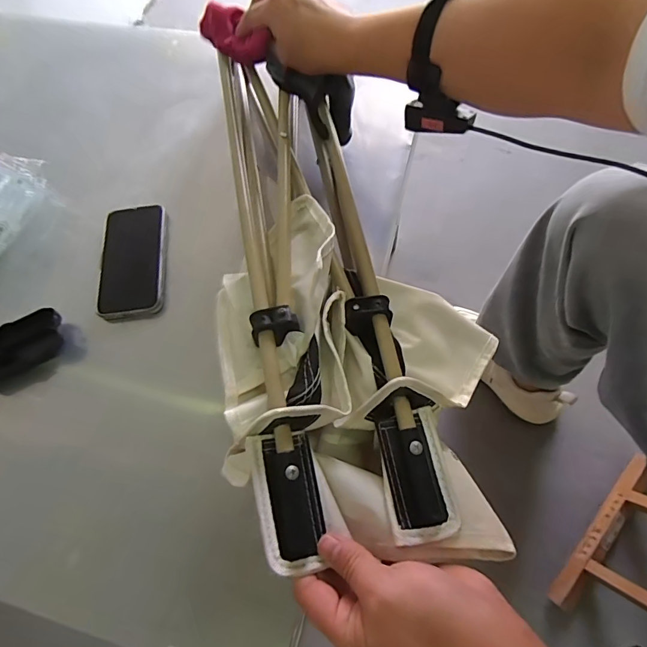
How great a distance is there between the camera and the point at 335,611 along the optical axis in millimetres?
286

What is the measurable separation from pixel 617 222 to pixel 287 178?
324 millimetres

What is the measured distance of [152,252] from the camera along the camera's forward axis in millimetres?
531

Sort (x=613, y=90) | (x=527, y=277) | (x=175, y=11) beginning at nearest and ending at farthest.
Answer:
(x=613, y=90)
(x=527, y=277)
(x=175, y=11)

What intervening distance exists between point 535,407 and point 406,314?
1.830 ft

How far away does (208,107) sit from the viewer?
62.4 cm

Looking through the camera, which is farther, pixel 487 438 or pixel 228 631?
pixel 487 438

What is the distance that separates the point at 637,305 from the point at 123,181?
63.5cm

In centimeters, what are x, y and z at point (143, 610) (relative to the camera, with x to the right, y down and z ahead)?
(-17.9, 28.6, 43.4)

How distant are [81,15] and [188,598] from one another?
1.548 metres

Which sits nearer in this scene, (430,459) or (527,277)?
(430,459)

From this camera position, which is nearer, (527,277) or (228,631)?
(228,631)

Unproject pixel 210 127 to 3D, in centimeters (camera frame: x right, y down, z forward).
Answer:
(-15.9, -27.7, 60.8)

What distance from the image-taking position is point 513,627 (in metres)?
0.263

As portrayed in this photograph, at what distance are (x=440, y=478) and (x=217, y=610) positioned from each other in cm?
30.5

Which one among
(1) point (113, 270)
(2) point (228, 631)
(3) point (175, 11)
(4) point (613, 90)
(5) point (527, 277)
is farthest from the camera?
(3) point (175, 11)

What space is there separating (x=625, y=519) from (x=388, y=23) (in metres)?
0.861

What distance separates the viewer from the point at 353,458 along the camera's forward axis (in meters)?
0.406

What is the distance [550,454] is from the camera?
0.871 metres

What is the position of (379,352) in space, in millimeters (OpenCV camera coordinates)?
(50, 26, 379)

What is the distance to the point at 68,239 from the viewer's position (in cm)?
58.8

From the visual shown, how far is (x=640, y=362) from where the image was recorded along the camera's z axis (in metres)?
0.411

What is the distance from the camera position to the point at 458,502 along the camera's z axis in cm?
32.7
